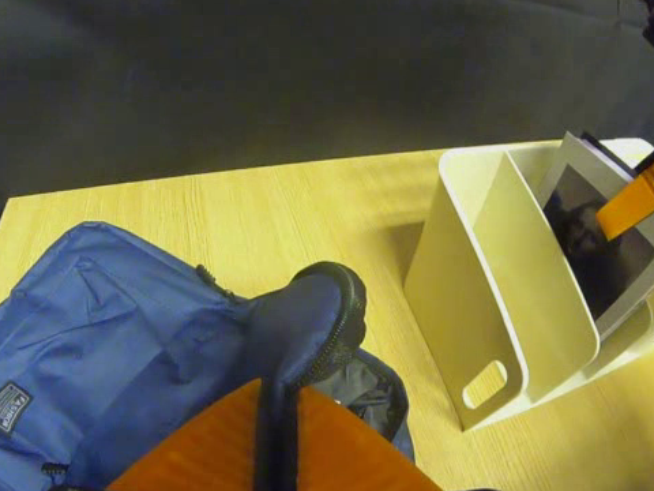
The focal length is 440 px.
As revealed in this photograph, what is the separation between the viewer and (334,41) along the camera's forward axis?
1.524 ft

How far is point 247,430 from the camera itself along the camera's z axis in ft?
0.361

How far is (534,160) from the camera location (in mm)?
437

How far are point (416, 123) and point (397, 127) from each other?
0.105ft

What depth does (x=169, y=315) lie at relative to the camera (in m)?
0.363

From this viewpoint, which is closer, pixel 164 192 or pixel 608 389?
pixel 608 389

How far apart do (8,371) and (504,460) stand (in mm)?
482

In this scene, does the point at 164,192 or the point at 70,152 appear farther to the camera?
the point at 164,192

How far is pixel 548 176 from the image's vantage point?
1.336 feet

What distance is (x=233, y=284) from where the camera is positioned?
0.513m

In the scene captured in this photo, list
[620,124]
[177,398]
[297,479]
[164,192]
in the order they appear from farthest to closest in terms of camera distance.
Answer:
[620,124] > [164,192] > [177,398] > [297,479]

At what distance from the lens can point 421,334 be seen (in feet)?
1.608

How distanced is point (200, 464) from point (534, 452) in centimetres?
44.1

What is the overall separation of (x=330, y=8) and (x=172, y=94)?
22.6 centimetres

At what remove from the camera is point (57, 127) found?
0.467m

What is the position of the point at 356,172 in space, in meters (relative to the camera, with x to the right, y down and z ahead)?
(0.047, -0.126, 0.659)

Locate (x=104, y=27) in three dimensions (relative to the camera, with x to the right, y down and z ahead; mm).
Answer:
(-235, -267, 371)

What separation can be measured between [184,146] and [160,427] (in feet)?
1.396

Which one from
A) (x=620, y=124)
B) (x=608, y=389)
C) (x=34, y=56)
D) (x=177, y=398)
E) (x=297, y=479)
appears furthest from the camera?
(x=620, y=124)

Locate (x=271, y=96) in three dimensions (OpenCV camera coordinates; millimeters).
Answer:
(-67, -216, 523)

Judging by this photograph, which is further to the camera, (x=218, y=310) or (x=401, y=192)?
(x=401, y=192)

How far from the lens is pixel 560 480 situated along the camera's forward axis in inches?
14.31

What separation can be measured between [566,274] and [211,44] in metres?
0.456
